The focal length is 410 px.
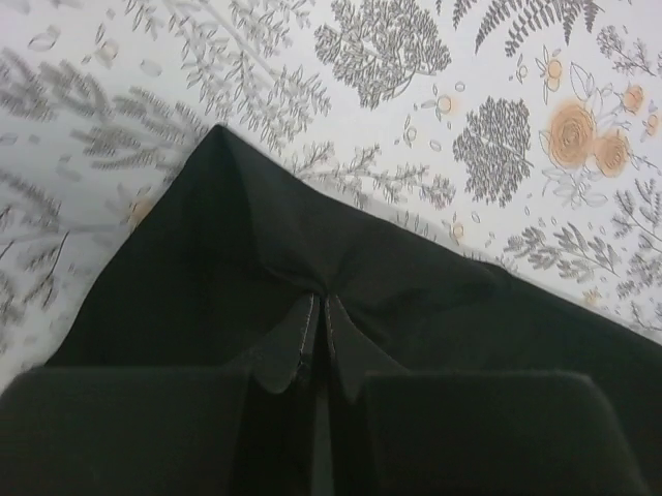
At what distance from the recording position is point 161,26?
0.169m

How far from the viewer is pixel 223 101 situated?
0.599 feet

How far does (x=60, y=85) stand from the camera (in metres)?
0.161

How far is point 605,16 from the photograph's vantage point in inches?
9.66

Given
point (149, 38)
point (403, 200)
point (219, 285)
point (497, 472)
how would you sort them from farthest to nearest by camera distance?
1. point (403, 200)
2. point (219, 285)
3. point (149, 38)
4. point (497, 472)

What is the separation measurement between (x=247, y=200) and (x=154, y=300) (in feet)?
0.207

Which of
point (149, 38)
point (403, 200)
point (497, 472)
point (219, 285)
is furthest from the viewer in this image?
point (403, 200)

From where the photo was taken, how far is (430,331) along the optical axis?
0.252 meters

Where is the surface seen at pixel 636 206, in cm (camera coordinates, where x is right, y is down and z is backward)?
(22.4, -3.3, -28.6)

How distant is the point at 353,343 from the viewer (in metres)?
0.094

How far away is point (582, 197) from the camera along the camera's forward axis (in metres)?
0.267

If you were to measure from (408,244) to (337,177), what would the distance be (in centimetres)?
5.7

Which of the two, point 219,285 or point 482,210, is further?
point 482,210

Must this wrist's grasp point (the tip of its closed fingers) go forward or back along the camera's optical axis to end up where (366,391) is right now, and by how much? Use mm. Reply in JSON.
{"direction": "back", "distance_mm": 117}

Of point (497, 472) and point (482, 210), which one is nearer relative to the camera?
point (497, 472)

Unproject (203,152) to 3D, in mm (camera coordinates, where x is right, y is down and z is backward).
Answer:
(-54, -45, -183)

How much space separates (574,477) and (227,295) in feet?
0.605

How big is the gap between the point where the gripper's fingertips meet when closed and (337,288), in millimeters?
72

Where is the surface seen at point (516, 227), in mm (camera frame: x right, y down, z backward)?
(122, -15, -253)

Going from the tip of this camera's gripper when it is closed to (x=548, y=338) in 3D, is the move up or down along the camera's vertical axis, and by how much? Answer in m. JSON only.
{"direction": "down", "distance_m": 0.045}

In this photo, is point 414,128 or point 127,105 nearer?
point 127,105

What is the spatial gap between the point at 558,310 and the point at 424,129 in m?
0.174

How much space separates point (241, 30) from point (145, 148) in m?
0.068

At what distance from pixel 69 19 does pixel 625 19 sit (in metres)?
0.308

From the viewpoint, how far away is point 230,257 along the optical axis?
19.6 centimetres

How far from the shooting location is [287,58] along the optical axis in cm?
18.8

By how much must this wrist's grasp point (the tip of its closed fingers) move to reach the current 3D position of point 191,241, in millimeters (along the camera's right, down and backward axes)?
(-60, -23, -39)
